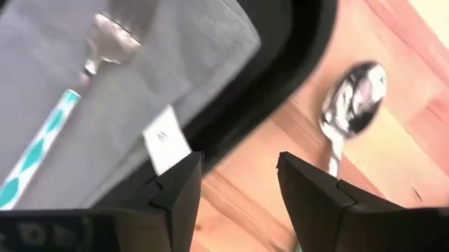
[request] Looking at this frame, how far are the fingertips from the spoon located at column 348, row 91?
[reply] The spoon located at column 348, row 91 sits 97 mm from the gripper's fingertips.
